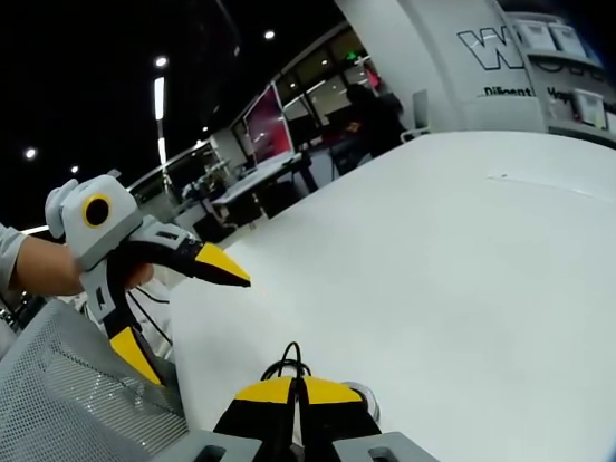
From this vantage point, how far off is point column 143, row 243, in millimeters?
171 mm.
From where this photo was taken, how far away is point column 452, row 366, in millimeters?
120 mm.
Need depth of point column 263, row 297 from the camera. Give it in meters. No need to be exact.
0.29 m.
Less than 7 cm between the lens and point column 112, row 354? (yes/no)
No.
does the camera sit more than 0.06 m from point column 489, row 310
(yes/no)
Yes.
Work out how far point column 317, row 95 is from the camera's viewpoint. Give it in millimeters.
3174 mm.
